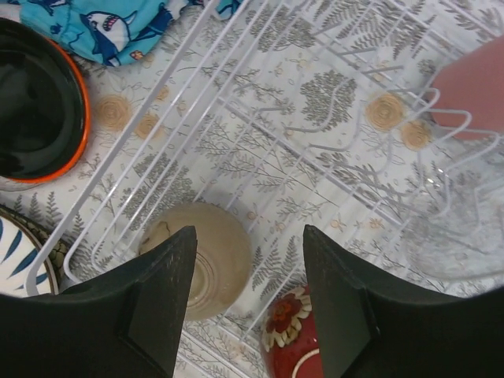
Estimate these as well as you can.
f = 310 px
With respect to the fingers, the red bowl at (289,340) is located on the right.
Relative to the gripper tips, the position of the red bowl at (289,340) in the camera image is lower.
